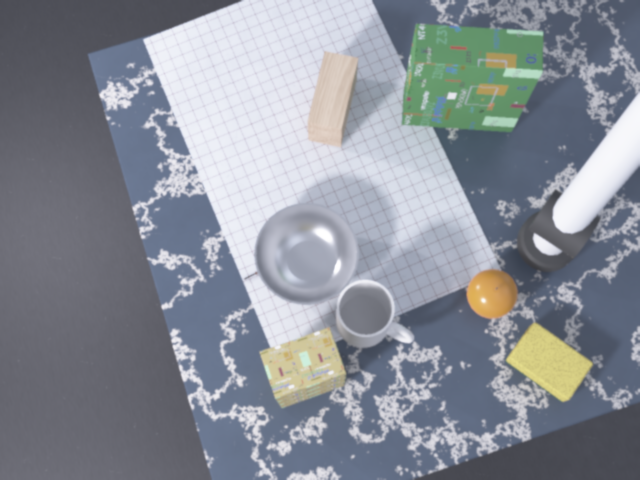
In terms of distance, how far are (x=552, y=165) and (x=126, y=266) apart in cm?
99.6

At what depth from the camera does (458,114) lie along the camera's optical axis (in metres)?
1.389

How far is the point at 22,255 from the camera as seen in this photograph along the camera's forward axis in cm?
207.5

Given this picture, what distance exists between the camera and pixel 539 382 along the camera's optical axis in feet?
4.374

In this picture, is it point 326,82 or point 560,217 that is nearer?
point 560,217

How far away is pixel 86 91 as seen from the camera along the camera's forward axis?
7.097 ft

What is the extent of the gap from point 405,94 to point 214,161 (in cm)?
29.4

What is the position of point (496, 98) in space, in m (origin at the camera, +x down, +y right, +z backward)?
(-0.191, 0.238, -1.323)

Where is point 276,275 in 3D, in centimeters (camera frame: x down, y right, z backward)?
(5.0, -6.1, -137.9)

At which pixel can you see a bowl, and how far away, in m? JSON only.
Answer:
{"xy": [306, 253], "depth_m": 1.396}

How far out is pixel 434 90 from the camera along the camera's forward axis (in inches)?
51.64

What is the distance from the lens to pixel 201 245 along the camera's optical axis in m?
1.406

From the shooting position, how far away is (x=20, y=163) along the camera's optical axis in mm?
2125

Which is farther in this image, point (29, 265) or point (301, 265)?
point (29, 265)

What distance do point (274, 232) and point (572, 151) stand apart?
0.453m

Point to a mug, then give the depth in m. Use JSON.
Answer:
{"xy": [368, 315], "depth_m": 1.374}

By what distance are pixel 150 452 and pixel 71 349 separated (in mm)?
270

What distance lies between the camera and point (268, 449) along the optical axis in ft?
4.384

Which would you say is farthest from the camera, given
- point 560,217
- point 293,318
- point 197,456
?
point 197,456
